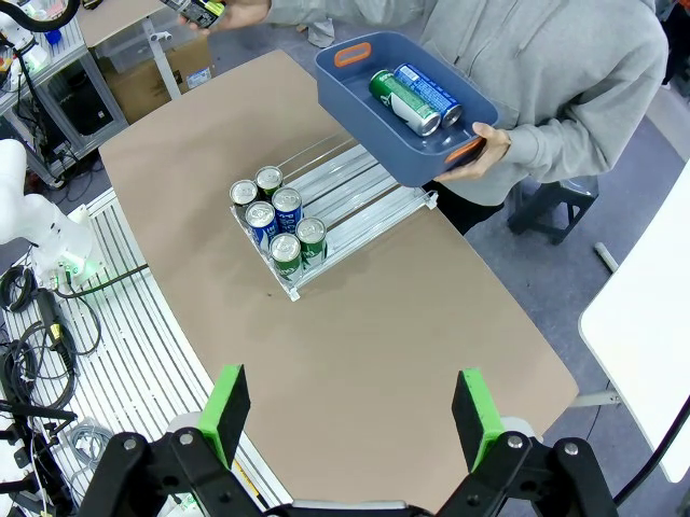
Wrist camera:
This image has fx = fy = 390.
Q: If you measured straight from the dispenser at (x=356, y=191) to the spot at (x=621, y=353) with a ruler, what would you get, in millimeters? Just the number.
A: 744
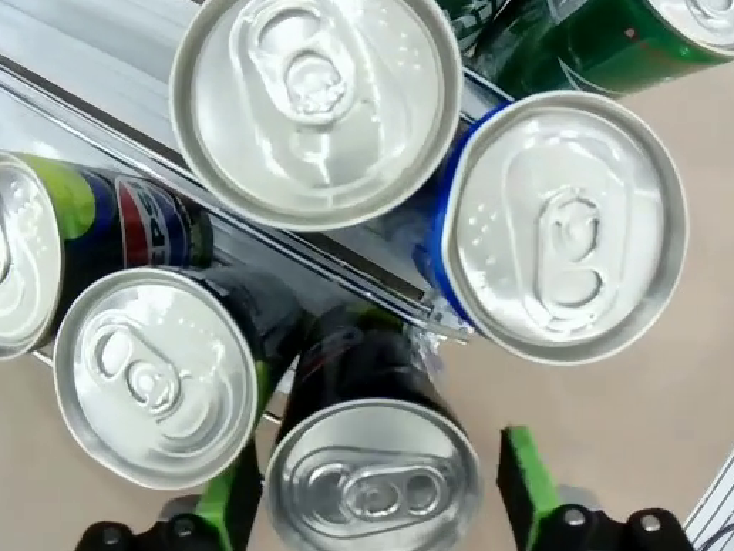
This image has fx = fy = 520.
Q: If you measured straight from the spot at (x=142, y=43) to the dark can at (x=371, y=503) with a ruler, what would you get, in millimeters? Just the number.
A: 218
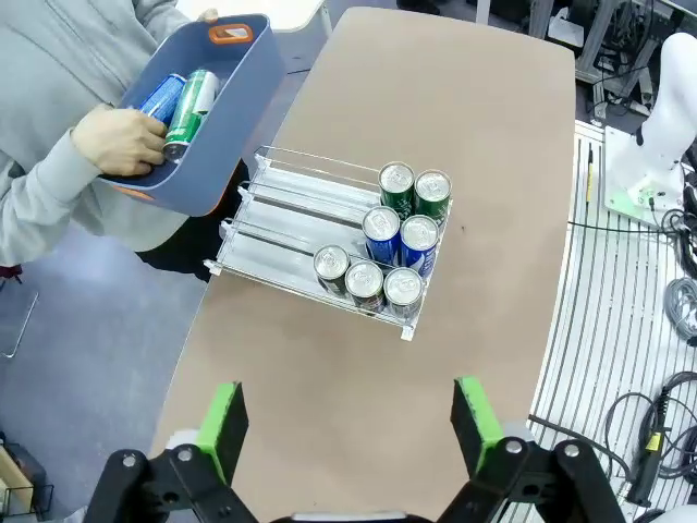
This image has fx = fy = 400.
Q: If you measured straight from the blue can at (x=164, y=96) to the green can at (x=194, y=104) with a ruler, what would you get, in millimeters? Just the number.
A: 61
